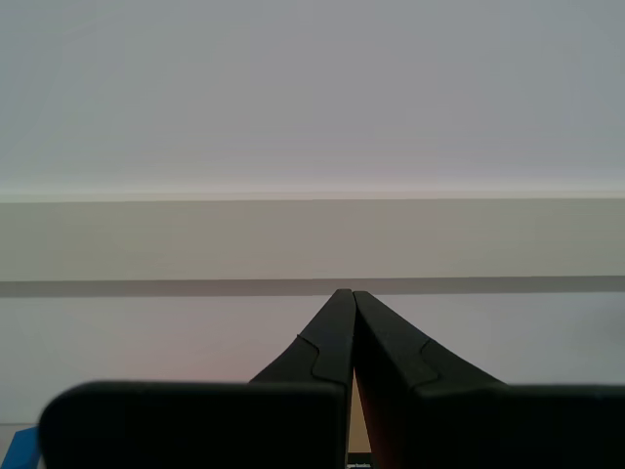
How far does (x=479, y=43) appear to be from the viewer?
17.8cm

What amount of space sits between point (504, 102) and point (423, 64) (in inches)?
2.05

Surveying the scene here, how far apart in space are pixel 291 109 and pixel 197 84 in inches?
1.67

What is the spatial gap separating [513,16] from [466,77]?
0.031m

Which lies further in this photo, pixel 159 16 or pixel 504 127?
pixel 504 127

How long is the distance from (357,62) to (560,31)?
101 millimetres

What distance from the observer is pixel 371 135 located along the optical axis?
7.58 inches

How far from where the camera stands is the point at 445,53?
6.99 inches

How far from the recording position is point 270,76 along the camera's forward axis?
0.551 feet

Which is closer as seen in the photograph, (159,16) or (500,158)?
(159,16)

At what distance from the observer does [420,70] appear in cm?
17.9

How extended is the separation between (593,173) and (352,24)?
18.0 cm

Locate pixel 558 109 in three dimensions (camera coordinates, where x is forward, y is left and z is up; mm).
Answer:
(206, -133, 67)

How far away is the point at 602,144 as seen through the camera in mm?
225

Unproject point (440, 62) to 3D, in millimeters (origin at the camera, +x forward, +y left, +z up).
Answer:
(179, -60, 81)

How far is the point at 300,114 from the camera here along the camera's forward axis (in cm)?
18.1

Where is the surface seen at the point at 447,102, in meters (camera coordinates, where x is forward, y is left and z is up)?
(0.191, -0.067, 0.066)

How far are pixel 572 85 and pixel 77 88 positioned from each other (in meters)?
0.237

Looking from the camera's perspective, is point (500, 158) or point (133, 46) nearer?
point (133, 46)

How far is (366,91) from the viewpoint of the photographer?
179mm

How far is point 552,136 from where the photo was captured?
8.44 inches
